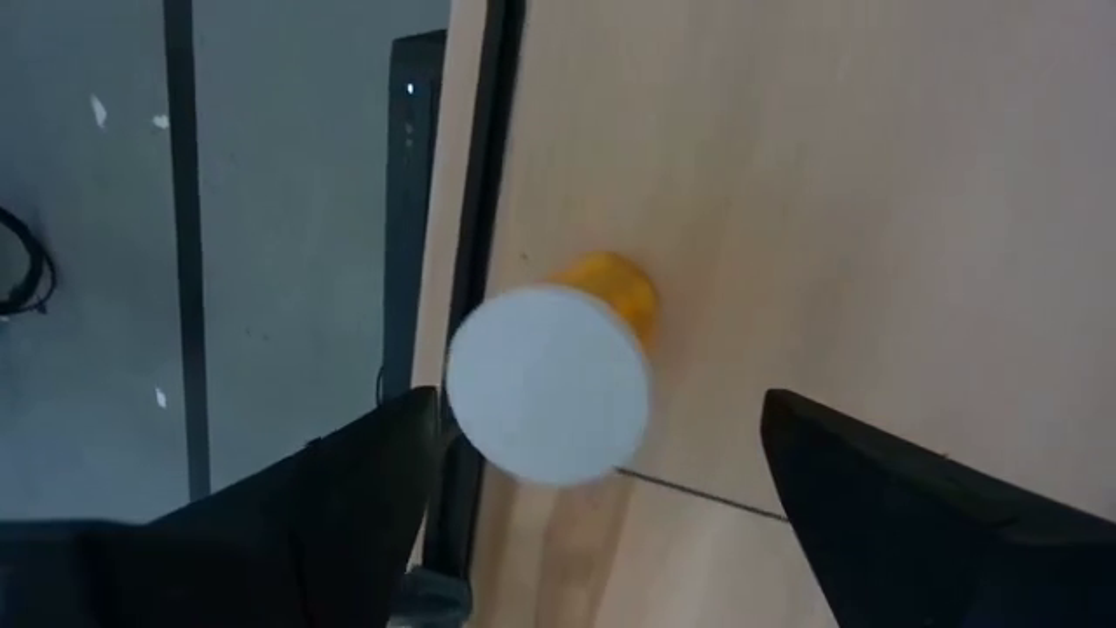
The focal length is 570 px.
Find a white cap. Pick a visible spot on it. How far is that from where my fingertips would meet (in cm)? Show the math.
Where the fingertips would meet: at (614, 418), depth ≈ 11.0 cm
White cap: at (548, 372), depth ≈ 11.5 cm
Forward = object depth − fingertip depth = 11.5 − 11.0 = 0.5 cm
Right of the fingertips ≈ -1.3 cm
Down from the fingertips ≈ -0.8 cm
Straight-line distance = √(forward² + right² + down²) = √(0.5² + (-1.3)² + (-0.8)²) = 1.6 cm
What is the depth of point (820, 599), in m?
0.242
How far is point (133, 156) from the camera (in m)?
1.300
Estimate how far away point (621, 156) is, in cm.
16.5
